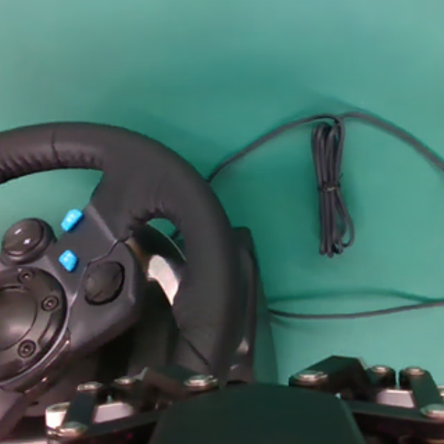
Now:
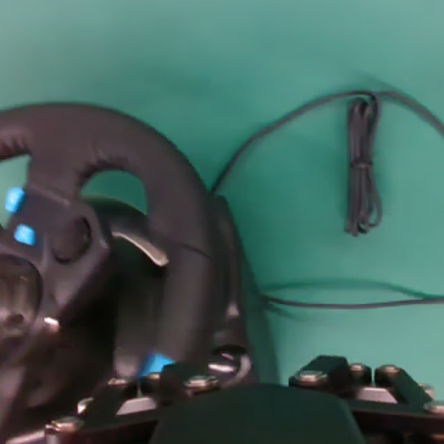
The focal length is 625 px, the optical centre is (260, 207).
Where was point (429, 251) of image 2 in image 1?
[403, 265]
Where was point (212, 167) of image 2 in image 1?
hidden
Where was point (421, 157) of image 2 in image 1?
[388, 173]
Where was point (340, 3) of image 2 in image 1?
[300, 30]
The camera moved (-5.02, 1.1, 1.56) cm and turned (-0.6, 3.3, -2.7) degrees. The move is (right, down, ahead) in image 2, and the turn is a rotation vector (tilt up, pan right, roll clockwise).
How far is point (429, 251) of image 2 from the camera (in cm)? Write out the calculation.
Match in image 1: (403, 265)
Lens distortion: small
With the camera's turn undone = (403, 265) rotated by (0.6, -3.3, 2.7) degrees = (363, 264)
Shift in x = 363 - 429 = -66 px
Pixels from centre = 363 - 260 = 103 px
Depth = (focal length * move right - pixels from centre * move ahead) / shift = (625 * (-5.02) - 103 * 1.56) / (-66) = (-3137.5 - 160.68) / (-66) = -3298.18 / (-66) = 50.0 cm
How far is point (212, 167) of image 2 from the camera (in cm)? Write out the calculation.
Match in image 1: hidden, so can't triangulate
Depth by eye: about 49.4 cm
